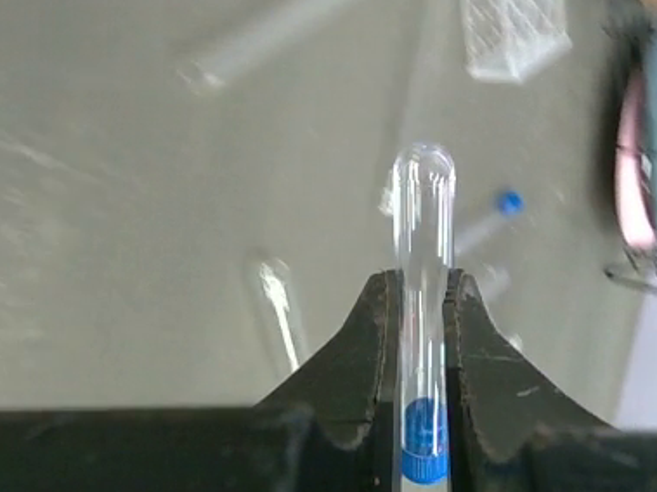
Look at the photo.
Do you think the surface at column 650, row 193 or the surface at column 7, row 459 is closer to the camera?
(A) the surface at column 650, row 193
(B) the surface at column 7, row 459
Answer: (B) the surface at column 7, row 459
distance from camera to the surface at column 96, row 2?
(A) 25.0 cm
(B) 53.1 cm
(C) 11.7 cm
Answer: (A) 25.0 cm
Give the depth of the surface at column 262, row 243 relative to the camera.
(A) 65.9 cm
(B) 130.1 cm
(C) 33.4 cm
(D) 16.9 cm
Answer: (C) 33.4 cm
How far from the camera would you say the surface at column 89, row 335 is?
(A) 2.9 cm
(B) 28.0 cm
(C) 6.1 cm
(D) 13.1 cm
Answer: (B) 28.0 cm
